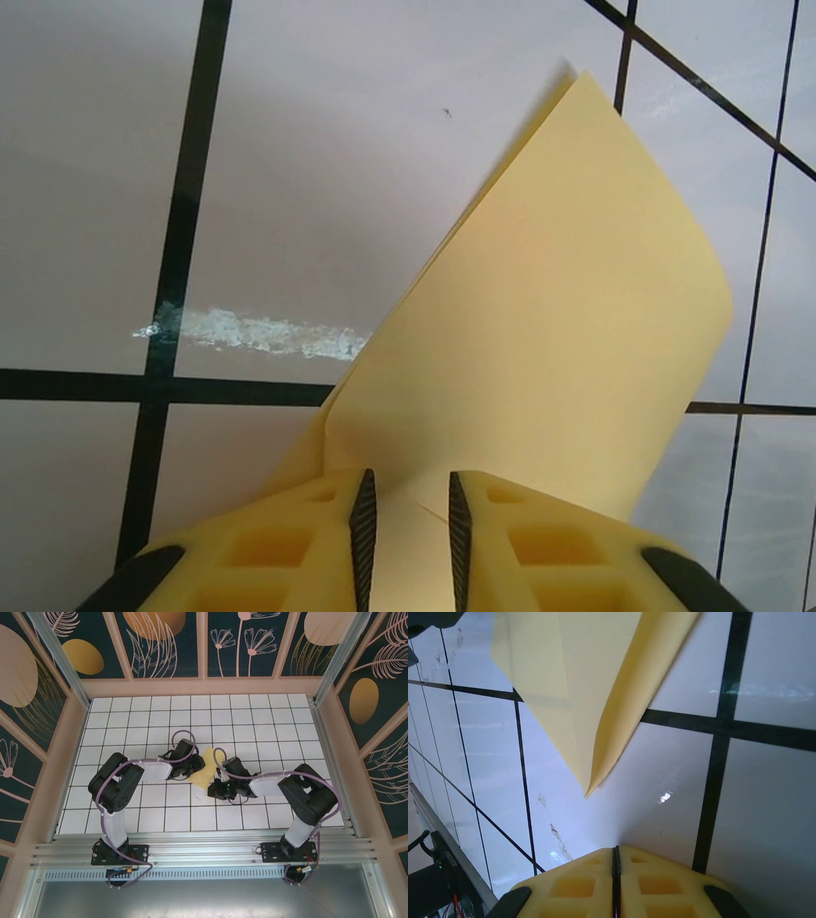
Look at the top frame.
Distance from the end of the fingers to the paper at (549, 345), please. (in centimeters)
5.0
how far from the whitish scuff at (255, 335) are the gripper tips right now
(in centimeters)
4.1
